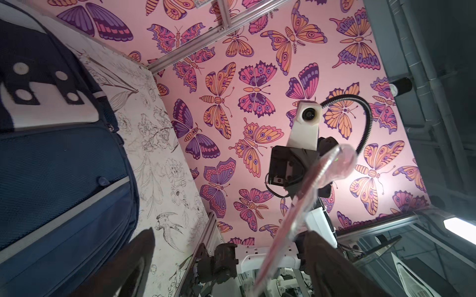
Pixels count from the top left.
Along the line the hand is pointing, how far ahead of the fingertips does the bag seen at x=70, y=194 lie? Close to 108 mm.
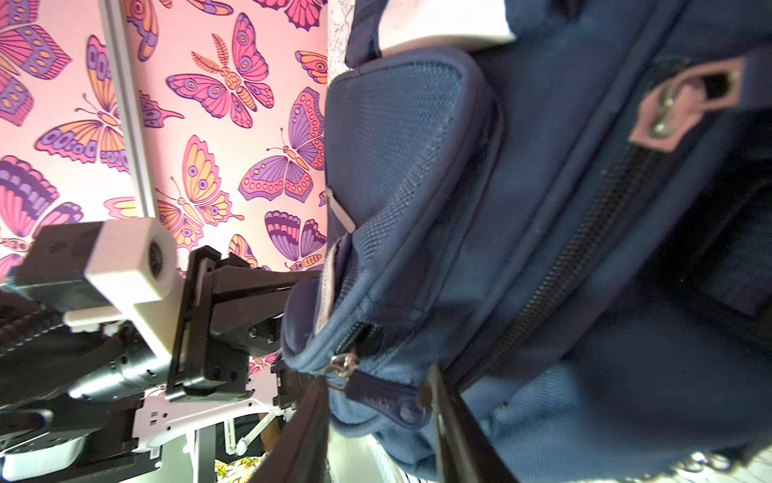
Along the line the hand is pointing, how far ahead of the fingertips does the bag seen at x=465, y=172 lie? Close to 19 mm.
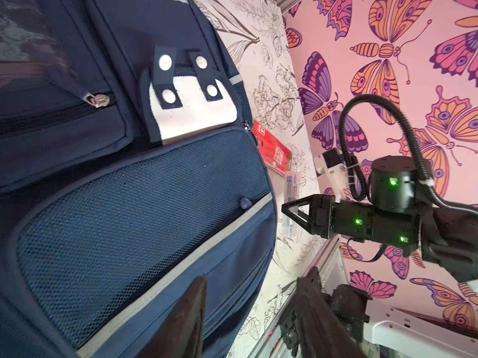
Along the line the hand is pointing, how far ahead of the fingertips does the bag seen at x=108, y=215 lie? Close to 66 mm.
